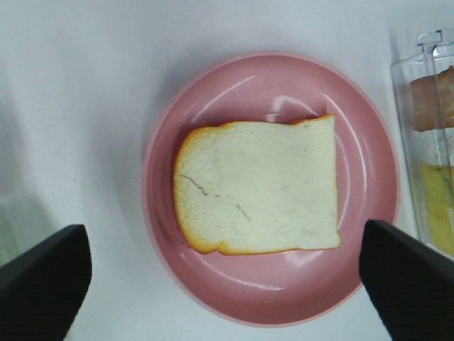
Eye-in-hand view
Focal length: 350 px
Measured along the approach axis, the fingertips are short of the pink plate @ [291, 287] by 131 mm.
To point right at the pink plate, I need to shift 56 mm to the right and 133 mm down.
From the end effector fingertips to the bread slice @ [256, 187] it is 144 mm.
